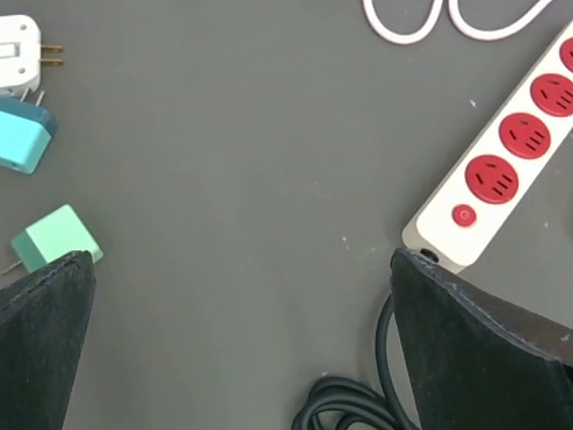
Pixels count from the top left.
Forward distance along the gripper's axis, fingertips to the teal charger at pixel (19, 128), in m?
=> In the pointing direction, the distance still to close between the jaws and the teal charger at pixel (19, 128) is 0.192 m.
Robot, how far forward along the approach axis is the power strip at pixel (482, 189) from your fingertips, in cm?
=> In the pointing direction, the distance still to close between the jaws and the power strip at pixel (482, 189) is 15.3 cm.
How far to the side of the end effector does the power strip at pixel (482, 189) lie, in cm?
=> In the left-right direction, the power strip at pixel (482, 189) is displaced from the claw by 16.3 cm to the right.
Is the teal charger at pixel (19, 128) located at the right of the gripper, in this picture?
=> no
